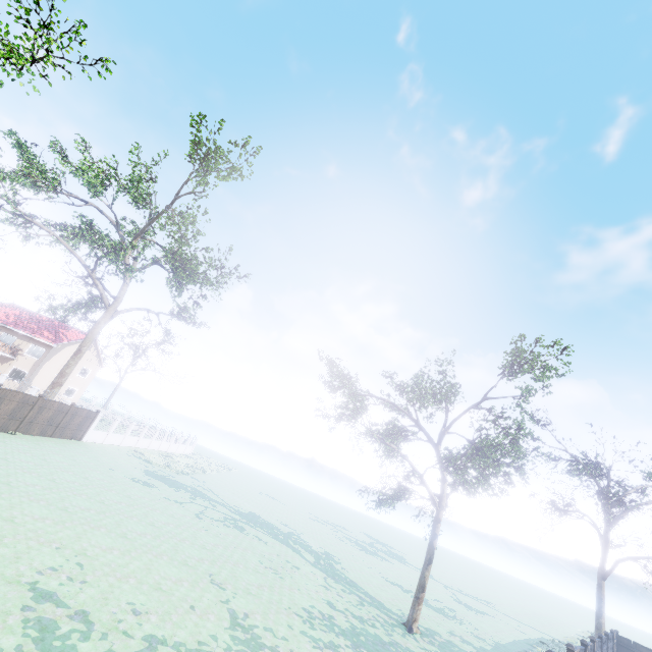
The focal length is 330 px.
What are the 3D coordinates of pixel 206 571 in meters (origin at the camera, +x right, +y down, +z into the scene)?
(-4.44, 9.10, 12.10)

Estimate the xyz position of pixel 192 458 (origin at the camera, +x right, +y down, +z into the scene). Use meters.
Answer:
(-19.24, 19.09, 46.81)

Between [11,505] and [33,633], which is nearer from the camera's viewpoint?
[33,633]

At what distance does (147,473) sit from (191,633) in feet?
65.8

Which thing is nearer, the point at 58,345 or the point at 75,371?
the point at 58,345

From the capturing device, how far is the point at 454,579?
36844 millimetres

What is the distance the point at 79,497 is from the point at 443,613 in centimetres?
2202

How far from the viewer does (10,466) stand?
14.5 meters

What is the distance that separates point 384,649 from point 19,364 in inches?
1843

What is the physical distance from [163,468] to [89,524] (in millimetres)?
20466

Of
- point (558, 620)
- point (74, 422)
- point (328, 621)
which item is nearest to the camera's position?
point (328, 621)

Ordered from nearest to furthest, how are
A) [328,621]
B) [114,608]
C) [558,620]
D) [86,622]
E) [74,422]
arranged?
[86,622]
[114,608]
[328,621]
[74,422]
[558,620]

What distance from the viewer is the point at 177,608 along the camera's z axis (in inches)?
355

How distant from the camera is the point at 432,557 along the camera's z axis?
16.3 m

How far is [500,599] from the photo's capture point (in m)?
35.6

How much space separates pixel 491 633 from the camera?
2034 cm

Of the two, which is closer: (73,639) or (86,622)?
(73,639)

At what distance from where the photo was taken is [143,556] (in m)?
11.2

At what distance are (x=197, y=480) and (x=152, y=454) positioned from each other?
6.85m

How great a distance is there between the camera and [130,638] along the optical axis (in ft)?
23.6

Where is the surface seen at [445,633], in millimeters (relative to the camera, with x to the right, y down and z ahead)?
(6139, 15752, 16719)

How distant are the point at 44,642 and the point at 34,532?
5102mm

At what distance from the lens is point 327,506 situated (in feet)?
199
